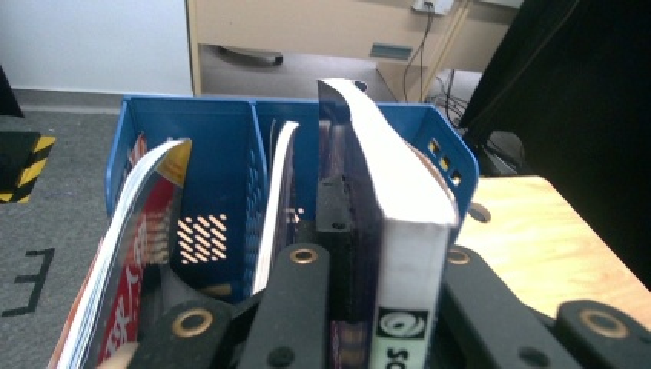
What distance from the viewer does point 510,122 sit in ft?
5.53

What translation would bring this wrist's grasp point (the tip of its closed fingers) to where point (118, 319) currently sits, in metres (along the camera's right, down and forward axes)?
(-0.112, 0.060, 0.050)

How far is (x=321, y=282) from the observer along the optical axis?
0.213 ft

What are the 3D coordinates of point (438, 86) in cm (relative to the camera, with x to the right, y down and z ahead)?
(70.0, -60.0, 205.0)

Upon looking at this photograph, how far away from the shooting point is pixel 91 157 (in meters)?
1.25

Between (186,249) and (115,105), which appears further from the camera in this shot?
(115,105)

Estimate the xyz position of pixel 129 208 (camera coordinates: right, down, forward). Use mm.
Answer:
(-108, 14, 183)

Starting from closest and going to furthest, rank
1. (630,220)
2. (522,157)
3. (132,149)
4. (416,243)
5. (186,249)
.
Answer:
(416,243) < (132,149) < (186,249) < (630,220) < (522,157)

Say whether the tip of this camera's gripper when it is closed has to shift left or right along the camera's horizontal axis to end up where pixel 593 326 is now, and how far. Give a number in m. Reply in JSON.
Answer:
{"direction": "right", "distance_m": 0.034}

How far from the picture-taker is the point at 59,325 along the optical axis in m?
0.87

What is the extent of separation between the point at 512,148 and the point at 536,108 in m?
0.26

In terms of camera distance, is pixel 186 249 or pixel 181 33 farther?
pixel 181 33

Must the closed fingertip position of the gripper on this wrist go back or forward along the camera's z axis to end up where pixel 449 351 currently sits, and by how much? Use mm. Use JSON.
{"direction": "back", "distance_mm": 48}

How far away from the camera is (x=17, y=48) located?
3.983 ft

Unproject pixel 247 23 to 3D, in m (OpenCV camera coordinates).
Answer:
(-0.317, -0.657, 1.359)

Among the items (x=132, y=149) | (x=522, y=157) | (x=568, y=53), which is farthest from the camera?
(x=522, y=157)

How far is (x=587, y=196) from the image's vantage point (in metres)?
1.43

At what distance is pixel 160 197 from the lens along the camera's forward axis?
244 mm

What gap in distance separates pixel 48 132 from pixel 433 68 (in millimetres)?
1757

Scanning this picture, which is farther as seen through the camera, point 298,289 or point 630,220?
point 630,220

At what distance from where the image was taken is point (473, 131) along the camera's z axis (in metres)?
1.71

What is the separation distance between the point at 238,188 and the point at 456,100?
6.551ft

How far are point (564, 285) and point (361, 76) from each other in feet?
6.08

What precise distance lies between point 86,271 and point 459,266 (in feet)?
3.89

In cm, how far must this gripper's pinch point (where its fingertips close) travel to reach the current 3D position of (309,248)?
4.0

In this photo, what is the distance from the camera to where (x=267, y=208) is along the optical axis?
0.20 meters

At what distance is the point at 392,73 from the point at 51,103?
1.76 m
